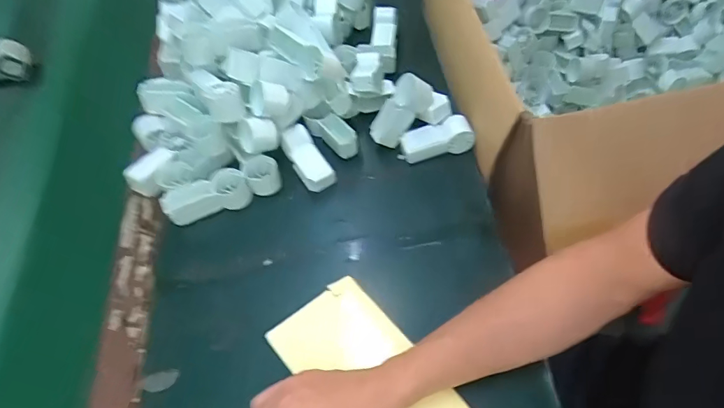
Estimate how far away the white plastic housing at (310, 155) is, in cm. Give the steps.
Endpoints: (287, 128), (326, 188)
Actual size ≈ 8.7 cm
Size in the image = √((326 − 287)² + (188 − 128)²) = 72 px
Focal length ≈ 430 px
Depth = focal length × actual size ÷ size in the image = 430 × 8.7 ÷ 72 = 52.0 cm
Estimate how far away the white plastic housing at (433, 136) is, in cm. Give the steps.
Endpoints: (401, 156), (473, 131)
Actual size ≈ 9.8 cm
Size in the image = √((473 − 401)² + (156 − 131)²) = 76 px
Depth = focal length × actual size ÷ size in the image = 430 × 9.8 ÷ 76 = 55.4 cm
